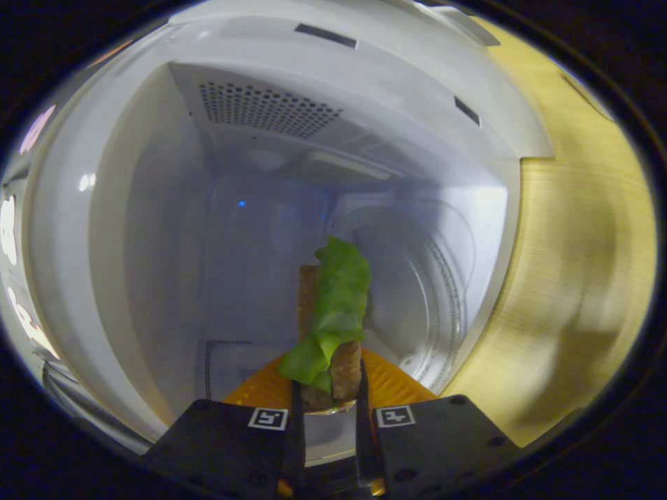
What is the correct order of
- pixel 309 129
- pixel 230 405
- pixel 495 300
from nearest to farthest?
pixel 230 405 → pixel 309 129 → pixel 495 300

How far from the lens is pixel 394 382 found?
8.7cm

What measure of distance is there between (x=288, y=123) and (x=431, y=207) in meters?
0.12

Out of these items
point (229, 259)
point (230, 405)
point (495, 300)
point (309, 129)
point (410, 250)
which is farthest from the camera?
point (229, 259)

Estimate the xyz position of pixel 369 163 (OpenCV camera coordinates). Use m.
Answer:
(0.024, -0.065, 0.136)

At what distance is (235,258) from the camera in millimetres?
262

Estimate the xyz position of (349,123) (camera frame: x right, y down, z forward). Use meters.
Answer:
(0.007, -0.062, 0.082)

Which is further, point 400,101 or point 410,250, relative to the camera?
point 410,250

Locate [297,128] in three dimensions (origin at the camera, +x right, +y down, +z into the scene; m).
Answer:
(-0.017, -0.068, 0.093)

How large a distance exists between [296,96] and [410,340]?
183mm

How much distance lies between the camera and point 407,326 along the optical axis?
0.16 m

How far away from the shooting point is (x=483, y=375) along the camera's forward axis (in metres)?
0.13

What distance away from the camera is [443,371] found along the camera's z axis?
4.99 inches

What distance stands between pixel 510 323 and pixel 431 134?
0.536ft

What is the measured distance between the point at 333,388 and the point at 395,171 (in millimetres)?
153

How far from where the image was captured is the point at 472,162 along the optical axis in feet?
0.29

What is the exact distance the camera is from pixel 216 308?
0.26 metres

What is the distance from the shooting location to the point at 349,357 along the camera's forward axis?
9.6 centimetres

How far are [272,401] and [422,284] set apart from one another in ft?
0.43

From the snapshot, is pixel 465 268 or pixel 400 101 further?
pixel 465 268

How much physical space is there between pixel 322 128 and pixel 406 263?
127 millimetres

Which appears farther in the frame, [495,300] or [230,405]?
[495,300]

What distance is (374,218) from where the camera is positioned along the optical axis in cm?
21.2
